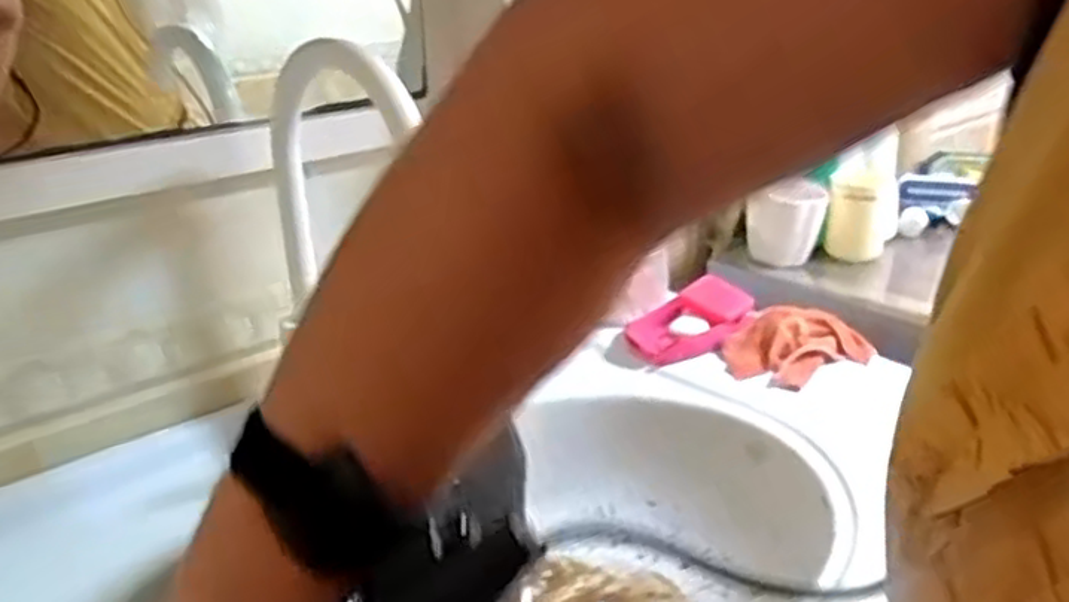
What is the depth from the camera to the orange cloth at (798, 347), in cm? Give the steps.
Opposite edges: (732, 376), (854, 328)
Physical size parallel to the image plane ≈ 12.2 cm
Size in the image = √((854 − 732)² + (376 − 328)²) = 131 px
Focal length ≈ 930 px
Depth = focal length × physical size / size in the image = 930 × 12.2 / 131 = 86.6 cm
